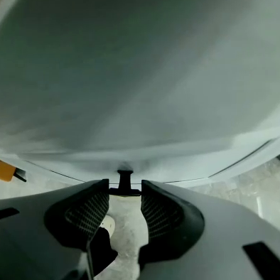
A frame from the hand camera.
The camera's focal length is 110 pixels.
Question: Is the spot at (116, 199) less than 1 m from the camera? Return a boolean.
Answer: True

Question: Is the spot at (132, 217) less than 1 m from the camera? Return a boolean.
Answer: True

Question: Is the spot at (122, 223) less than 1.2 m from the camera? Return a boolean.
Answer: True

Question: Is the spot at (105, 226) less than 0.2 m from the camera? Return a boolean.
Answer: False

